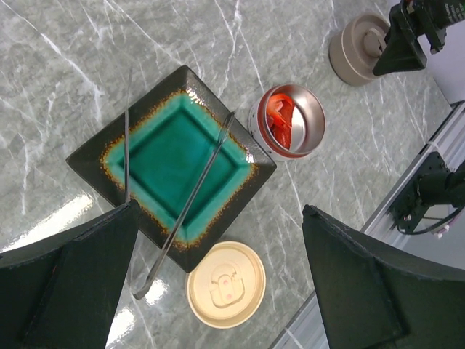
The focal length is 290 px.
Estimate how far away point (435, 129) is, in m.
0.639
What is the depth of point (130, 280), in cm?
36.5
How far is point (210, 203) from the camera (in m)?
0.403
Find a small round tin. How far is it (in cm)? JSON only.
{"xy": [309, 123], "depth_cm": 47.5}
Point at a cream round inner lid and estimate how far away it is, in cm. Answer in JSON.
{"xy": [227, 283], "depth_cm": 40.7}
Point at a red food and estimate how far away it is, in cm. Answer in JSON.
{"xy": [280, 107], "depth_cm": 44.4}
